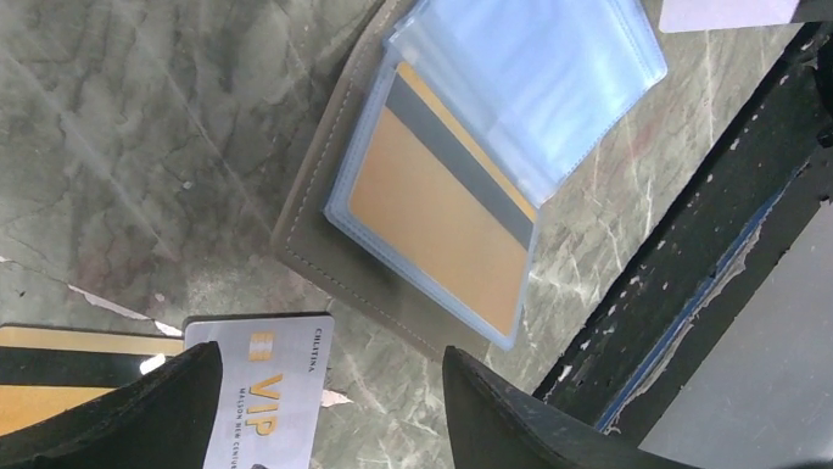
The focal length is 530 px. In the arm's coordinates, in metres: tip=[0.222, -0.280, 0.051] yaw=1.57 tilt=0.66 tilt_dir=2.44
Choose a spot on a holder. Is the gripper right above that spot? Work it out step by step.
Holder: at (320, 223)
Spot straight below the gripper: (280, 302)
Error right in the image ≈ 0.000 m
Error up in the image ≈ 0.038 m
Image right, in the arm's axes = (cos(yaw), sin(yaw)) = (cos(1.57), sin(1.57)) = (0.001, 1.000)
Image up, in the arm's axes = (-sin(yaw), cos(yaw)) = (-1.000, 0.001)
Move = error right * image right + error up * image up = 0.000 * (0.001, 1.000) + 0.038 * (-1.000, 0.001) = (-0.038, 0.000) m
Goal = tip + move = (0.222, -0.280) + (-0.038, 0.000) = (0.184, -0.280) m
Length of the move = sqrt((-0.038)^2 + 0.000^2) = 0.038 m
Lined up (within 0.02 m)? 0.038 >= 0.02, so no
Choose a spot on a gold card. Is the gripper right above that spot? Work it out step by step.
Gold card: at (68, 372)
Spot straight below the gripper: (280, 302)
Error right in the image ≈ -0.069 m
Error up in the image ≈ -0.010 m
Image right, in the arm's axes = (cos(yaw), sin(yaw)) = (cos(1.57), sin(1.57)) = (0.001, 1.000)
Image up, in the arm's axes = (-sin(yaw), cos(yaw)) = (-1.000, 0.001)
Move = error right * image right + error up * image up = -0.069 * (0.001, 1.000) + (-0.010) * (-1.000, 0.001) = (0.010, -0.069) m
Goal = tip + move = (0.222, -0.280) + (0.010, -0.069) = (0.232, -0.349) m
Length of the move = sqrt(0.010^2 + (-0.069)^2) = 0.070 m
Lined up (within 0.02 m)? 0.070 >= 0.02, so no
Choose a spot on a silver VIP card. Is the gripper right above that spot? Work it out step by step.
Silver VIP card: at (269, 414)
Spot straight below the gripper: (280, 302)
Error right in the image ≈ -0.006 m
Error up in the image ≈ -0.045 m
Image right, in the arm's axes = (cos(yaw), sin(yaw)) = (cos(1.57), sin(1.57)) = (0.001, 1.000)
Image up, in the arm's axes = (-sin(yaw), cos(yaw)) = (-1.000, 0.001)
Move = error right * image right + error up * image up = -0.006 * (0.001, 1.000) + (-0.045) * (-1.000, 0.001) = (0.045, -0.006) m
Goal = tip + move = (0.222, -0.280) + (0.045, -0.006) = (0.267, -0.286) m
Length of the move = sqrt(0.045^2 + (-0.006)^2) = 0.045 m
Lined up (within 0.02 m)? 0.045 >= 0.02, so no
